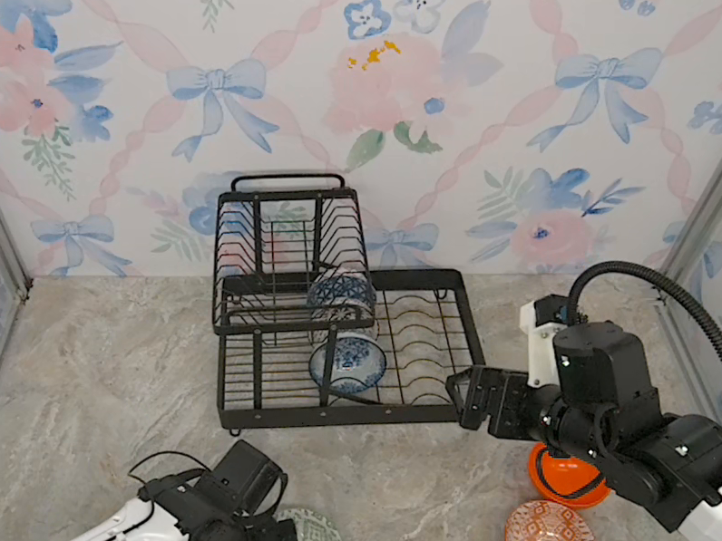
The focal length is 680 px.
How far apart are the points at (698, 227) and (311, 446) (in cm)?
74.3
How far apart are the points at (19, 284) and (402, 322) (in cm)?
69.6
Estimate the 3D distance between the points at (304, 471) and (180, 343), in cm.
32.0
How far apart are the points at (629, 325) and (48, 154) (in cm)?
100.0
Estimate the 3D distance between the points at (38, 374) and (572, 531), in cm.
83.9
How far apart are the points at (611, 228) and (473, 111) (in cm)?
35.8
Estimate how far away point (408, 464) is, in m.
1.00
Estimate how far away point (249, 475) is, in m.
0.68
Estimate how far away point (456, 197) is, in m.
1.12
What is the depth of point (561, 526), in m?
0.91
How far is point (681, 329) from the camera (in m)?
1.21
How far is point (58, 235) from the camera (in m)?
1.18
